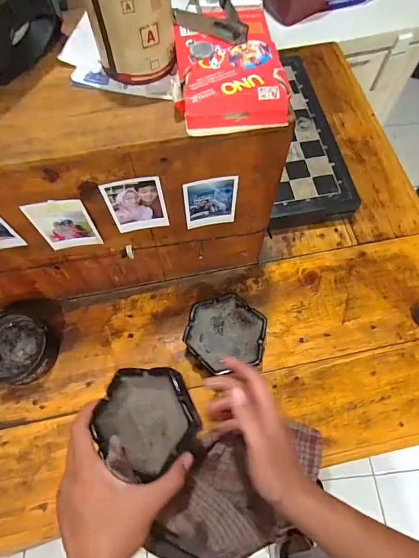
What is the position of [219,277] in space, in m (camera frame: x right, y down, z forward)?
(0.016, -0.003, 0.592)

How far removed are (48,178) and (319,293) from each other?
1.394 ft

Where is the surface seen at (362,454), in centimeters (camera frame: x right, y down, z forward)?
(21.2, 24.3, 49.8)

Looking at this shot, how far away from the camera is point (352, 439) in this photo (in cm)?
50.4

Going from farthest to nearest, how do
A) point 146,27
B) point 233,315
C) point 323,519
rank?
1. point 233,315
2. point 323,519
3. point 146,27

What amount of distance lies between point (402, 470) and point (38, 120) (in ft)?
5.00

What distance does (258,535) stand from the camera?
436mm

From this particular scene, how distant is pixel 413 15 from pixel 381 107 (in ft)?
0.83

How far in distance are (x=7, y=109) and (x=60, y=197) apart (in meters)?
0.09

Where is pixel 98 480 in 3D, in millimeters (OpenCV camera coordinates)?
(-106, 193, 347)

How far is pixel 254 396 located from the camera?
396 mm

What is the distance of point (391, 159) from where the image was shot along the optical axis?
2.274 ft

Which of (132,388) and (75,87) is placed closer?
(75,87)

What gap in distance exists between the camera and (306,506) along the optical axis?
0.34 metres

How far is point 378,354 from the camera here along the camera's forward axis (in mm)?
540

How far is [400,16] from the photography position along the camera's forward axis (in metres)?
0.90

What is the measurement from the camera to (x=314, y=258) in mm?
599

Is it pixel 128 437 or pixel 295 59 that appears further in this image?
pixel 295 59

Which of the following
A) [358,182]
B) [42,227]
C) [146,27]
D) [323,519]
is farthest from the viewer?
[358,182]

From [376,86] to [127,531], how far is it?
120.0 cm

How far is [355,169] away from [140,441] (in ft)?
1.95

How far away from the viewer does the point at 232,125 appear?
32.2 cm
